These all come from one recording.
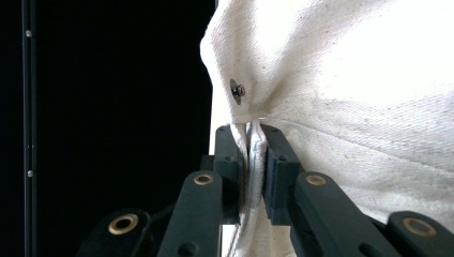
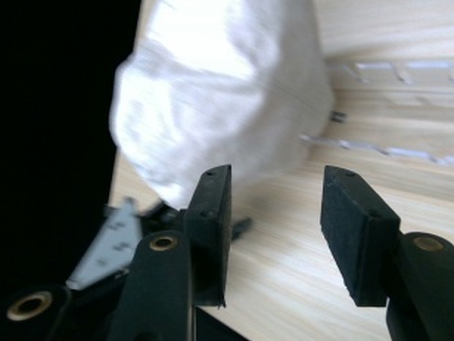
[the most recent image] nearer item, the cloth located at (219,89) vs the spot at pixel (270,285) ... cloth located at (219,89)
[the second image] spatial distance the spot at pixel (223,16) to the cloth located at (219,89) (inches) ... 2.0
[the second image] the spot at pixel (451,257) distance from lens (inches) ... 2.4
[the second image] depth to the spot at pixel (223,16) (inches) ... 9.0
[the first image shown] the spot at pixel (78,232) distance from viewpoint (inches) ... 41.4
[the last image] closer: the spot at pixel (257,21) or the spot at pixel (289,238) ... spot at pixel (257,21)
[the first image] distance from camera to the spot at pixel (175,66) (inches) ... 42.5
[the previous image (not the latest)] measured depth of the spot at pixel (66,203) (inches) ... 39.5
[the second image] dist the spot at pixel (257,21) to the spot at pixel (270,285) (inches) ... 11.4
